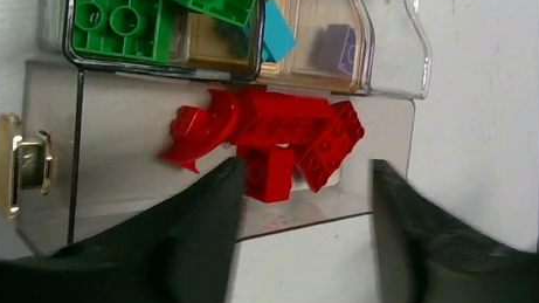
[request] Give a pixel on a gold latch, and its distance along the optical axis in centimeters.
[reply] (21, 165), 16.8cm
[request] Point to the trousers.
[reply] trousers not visible
